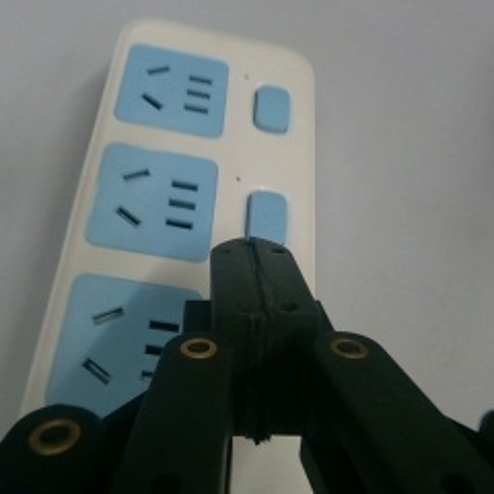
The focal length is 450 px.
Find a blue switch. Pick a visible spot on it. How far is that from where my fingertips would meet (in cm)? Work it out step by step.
Where the fingertips would meet: at (246, 272), depth ~ 11.2 cm
Blue switch: at (268, 202), depth ~ 13.1 cm
Forward = object depth - fingertip depth = 13.1 - 11.2 = 1.9 cm
Right of the fingertips ~ 0.8 cm
Down from the fingertips ~ -1.9 cm
Distance = sqrt(forward**2 + right**2 + down**2) = sqrt(1.9**2 + 0.8**2 + (-1.9)**2) = 2.8 cm
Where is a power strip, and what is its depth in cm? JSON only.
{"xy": [198, 171], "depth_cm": 13.3}
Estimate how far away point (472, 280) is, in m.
0.167
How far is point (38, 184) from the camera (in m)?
0.155
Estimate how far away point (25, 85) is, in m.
0.171
